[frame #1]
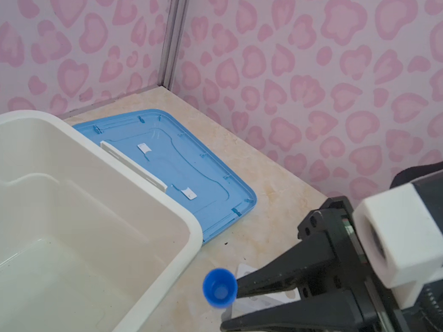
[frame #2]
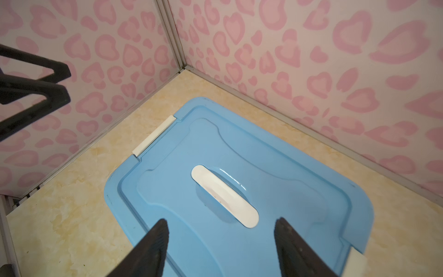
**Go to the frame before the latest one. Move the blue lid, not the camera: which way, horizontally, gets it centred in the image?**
right

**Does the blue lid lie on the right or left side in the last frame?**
right

